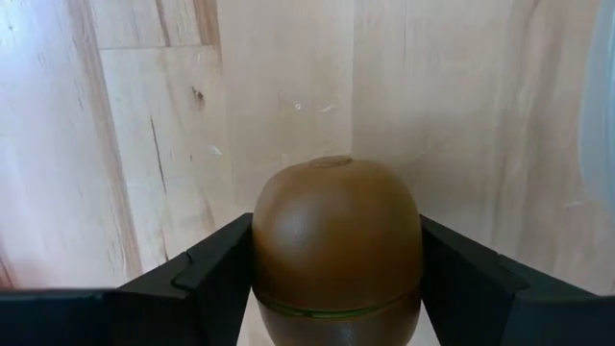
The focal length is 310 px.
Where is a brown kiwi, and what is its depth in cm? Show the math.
Position in the image: (336, 244)
Edges: (254, 250), (422, 250)
Apparent size = 422 − 254 = 168 px
Actual size ≈ 4.6 cm
Depth = focal length × actual size / apparent size = 310 × 4.6 / 168 = 8.5 cm
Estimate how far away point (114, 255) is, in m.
0.127
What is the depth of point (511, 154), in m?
0.102
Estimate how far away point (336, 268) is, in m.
0.078
